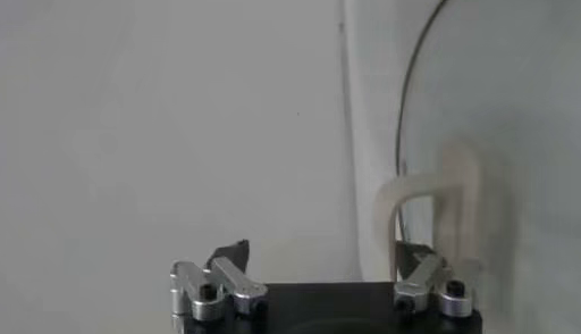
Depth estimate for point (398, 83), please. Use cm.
31.5 cm.
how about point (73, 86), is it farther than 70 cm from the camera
No.
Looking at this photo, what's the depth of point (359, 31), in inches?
16.1 in.
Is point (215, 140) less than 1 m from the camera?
Yes.
